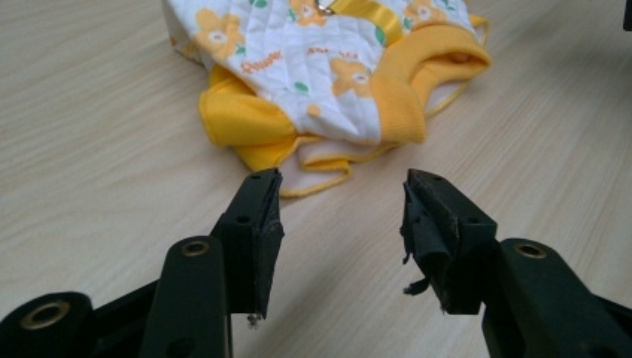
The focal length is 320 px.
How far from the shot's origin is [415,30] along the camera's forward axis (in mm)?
199

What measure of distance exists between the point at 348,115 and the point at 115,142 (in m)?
0.116

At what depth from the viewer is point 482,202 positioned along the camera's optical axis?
173 millimetres

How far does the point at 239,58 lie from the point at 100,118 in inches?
3.12

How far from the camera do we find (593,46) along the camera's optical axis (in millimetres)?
285

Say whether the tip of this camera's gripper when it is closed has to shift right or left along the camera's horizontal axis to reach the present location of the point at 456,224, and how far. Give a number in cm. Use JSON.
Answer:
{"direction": "right", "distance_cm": 2.1}

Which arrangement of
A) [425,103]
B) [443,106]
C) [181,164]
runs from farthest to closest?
[443,106] → [425,103] → [181,164]

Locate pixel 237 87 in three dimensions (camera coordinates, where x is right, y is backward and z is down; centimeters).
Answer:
(-3.9, -16.2, -4.6)

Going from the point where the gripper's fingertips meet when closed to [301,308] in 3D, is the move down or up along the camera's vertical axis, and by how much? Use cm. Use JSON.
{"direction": "down", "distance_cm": 4.5}

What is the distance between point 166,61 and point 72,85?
2.02 inches

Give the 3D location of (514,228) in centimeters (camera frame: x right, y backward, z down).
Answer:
(10.3, -16.7, 2.6)

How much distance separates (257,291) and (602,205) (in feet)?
0.690

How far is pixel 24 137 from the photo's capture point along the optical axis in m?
0.154

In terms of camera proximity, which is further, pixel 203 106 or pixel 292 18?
pixel 292 18

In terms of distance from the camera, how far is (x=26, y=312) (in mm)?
55

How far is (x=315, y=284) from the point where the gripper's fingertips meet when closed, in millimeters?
45

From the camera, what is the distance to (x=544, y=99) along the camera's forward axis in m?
0.232

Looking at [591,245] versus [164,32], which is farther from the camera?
[164,32]

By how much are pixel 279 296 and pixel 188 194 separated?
2.48 inches

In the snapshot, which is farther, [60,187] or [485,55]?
[485,55]

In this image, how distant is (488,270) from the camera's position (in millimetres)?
71

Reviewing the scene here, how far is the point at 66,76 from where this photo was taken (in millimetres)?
179

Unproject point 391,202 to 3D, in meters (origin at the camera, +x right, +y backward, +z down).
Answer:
(0.038, -0.165, 0.012)

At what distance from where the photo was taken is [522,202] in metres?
0.177

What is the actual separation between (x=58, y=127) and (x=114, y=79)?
0.132ft

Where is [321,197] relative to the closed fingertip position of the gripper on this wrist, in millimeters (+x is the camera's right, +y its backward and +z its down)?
(-7, -46, 2)

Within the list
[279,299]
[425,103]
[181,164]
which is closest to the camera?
[279,299]
